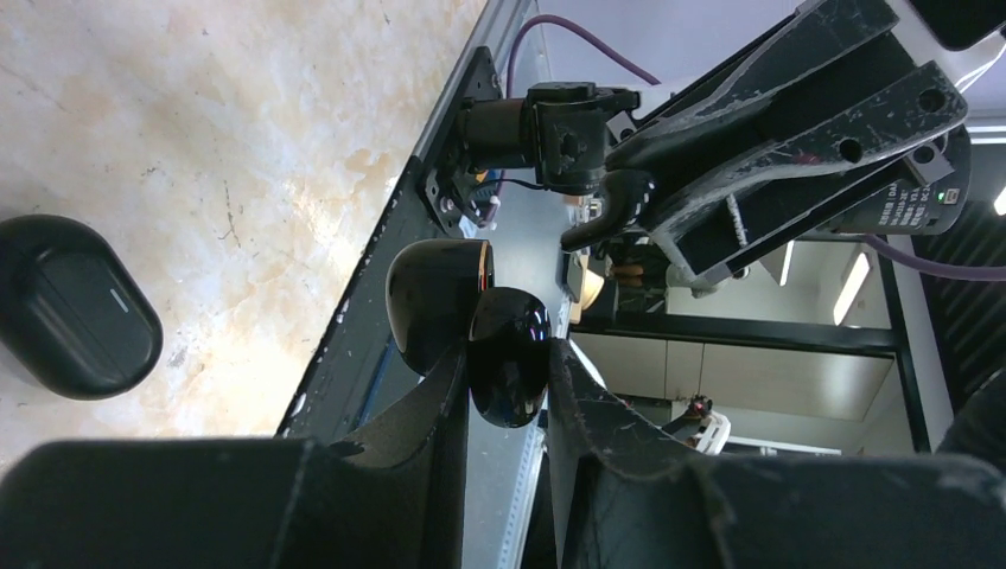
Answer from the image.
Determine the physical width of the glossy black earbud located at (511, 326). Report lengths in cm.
It measures about 2.1 cm.
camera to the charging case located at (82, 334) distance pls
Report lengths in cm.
16.3 cm from the camera.
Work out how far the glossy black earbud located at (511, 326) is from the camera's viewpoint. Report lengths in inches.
That's 5.1 in.
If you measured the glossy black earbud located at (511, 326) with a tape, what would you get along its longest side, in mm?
It's 36 mm long.
